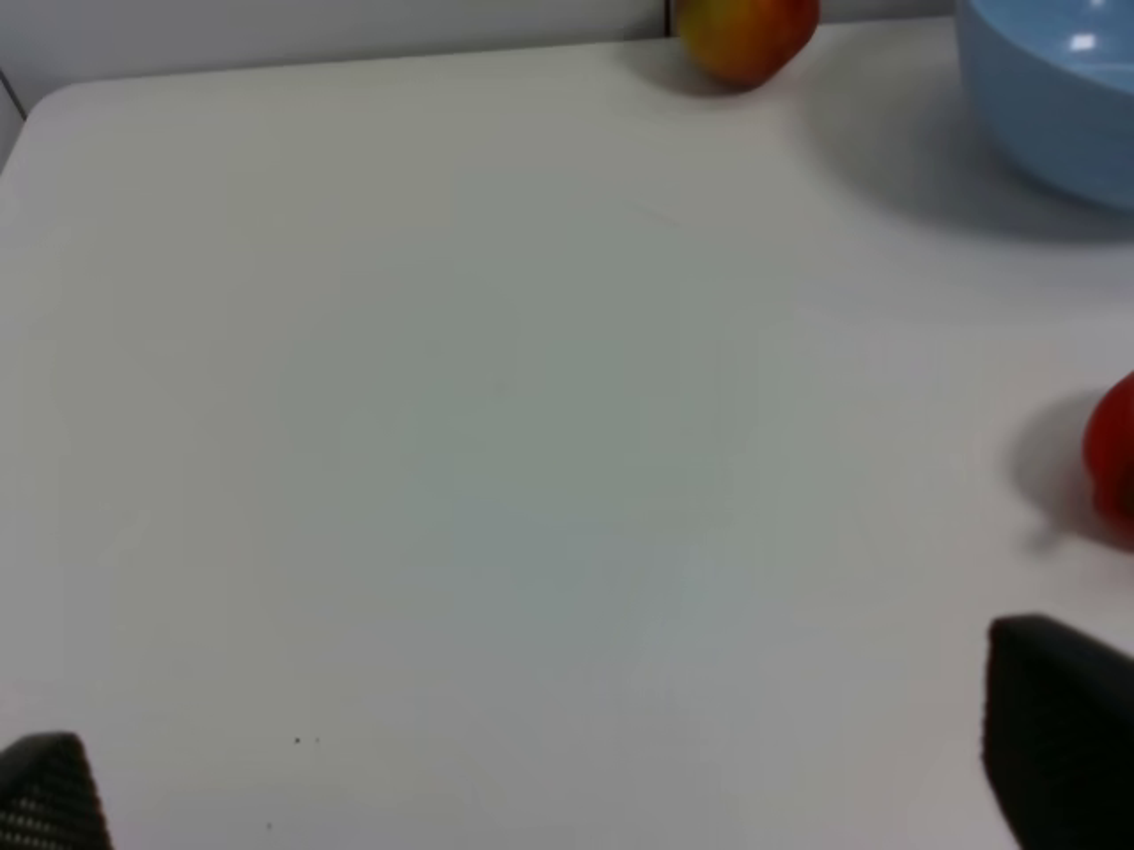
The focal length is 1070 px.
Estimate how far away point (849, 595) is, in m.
0.381
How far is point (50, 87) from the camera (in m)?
0.641
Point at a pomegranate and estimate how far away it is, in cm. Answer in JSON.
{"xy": [745, 34], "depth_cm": 55.1}
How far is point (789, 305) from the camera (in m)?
0.477
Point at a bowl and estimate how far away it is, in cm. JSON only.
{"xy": [1056, 100], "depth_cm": 45.3}
